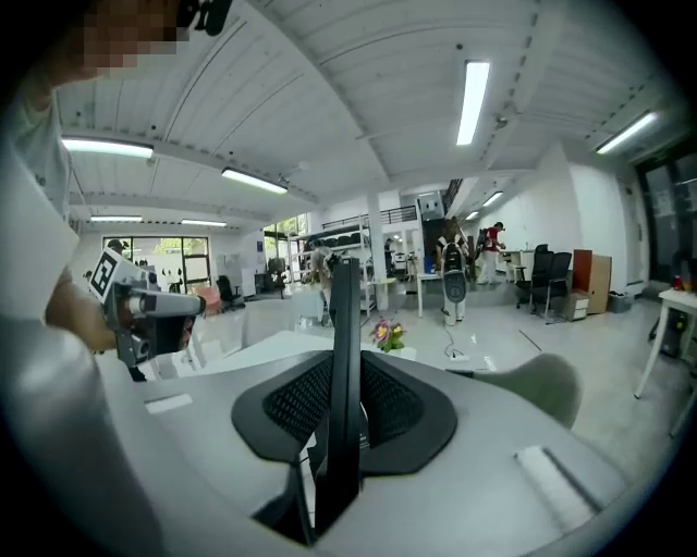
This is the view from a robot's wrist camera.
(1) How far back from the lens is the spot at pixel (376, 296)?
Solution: 3.64 meters from the camera.
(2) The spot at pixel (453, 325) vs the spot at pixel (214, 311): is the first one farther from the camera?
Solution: nope
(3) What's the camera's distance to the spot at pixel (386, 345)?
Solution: Approximately 0.46 meters.
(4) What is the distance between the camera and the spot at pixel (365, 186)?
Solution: Roughly 3.54 meters.
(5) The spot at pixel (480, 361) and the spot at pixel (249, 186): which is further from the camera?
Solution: The spot at pixel (249, 186).
